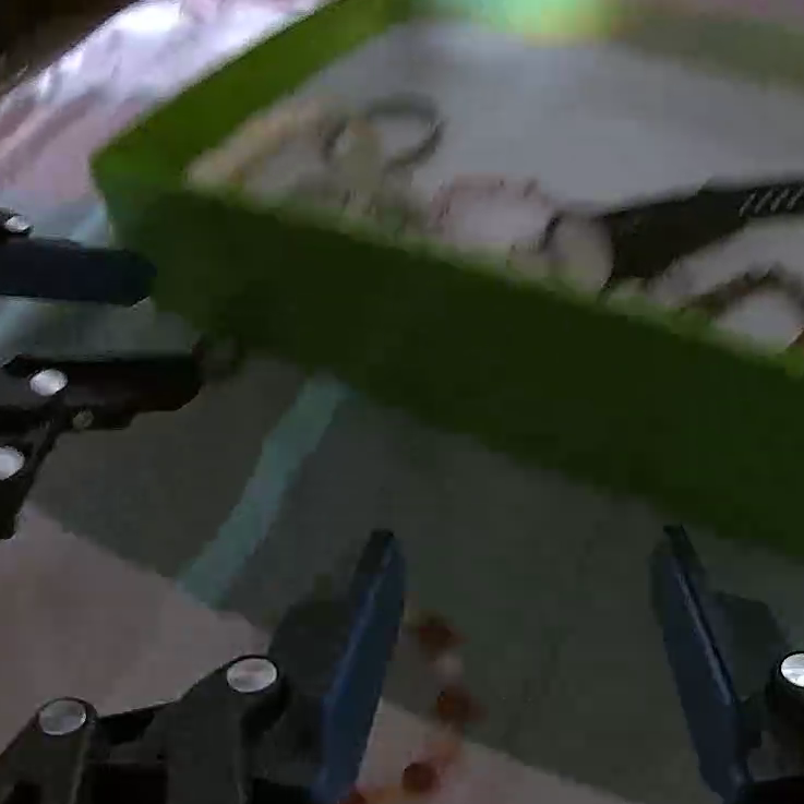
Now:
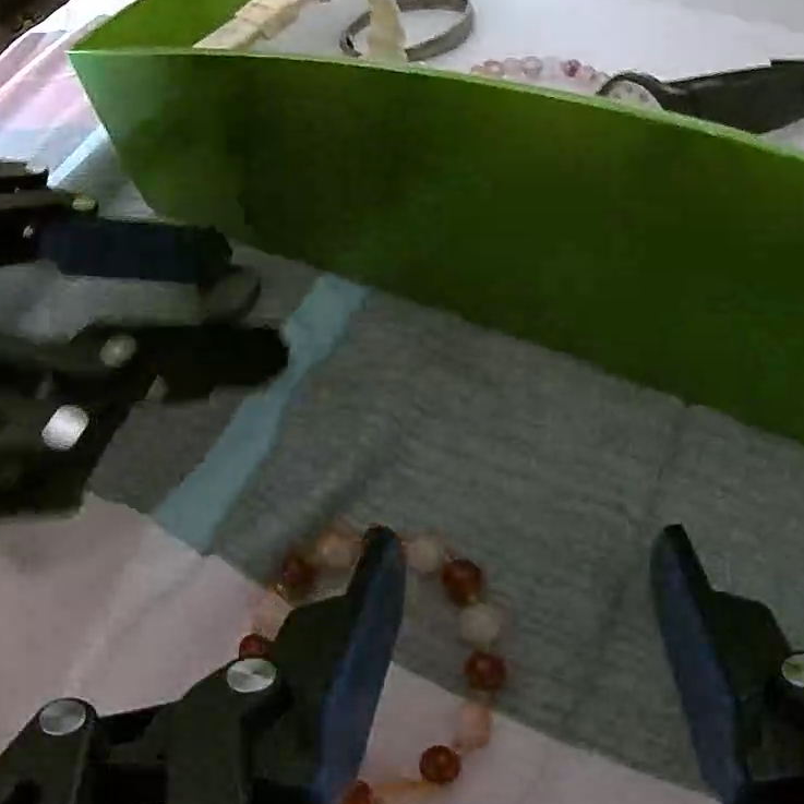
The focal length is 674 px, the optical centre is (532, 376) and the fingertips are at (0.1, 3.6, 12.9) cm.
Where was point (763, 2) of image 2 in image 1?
[704, 111]
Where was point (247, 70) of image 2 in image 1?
[245, 213]
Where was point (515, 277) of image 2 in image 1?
[465, 394]
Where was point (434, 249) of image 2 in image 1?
[394, 357]
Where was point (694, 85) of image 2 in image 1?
[631, 215]
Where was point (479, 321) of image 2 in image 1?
[435, 424]
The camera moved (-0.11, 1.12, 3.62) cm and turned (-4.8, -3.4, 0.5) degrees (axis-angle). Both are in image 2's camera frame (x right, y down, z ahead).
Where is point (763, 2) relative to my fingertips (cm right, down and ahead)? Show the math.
In image 1: (704, 111)
Lens distortion: too large to triangulate
Depth ≈ 24.2 cm
Right of the camera ≈ 9.8 cm
Down from the camera ≈ -15.9 cm
From the fingertips = (right, down, depth) - fingertips = (9.8, -15.9, 24.2) - (0.1, 3.6, 12.9) = (9.7, -19.5, 11.3) cm
Is that point where the fingertips would close? no
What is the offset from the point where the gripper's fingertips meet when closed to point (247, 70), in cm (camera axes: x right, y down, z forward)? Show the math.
In image 1: (245, 213)
Lens distortion: too large to triangulate
Depth ≈ 12.7 cm
Right of the camera ≈ -6.2 cm
Down from the camera ≈ -6.7 cm
From the fingertips = (right, down, depth) - fingertips = (-6.2, -6.7, 12.7) - (0.1, 3.6, 12.9) = (-6.3, -10.3, -0.2) cm
Is that point where the fingertips would close? no
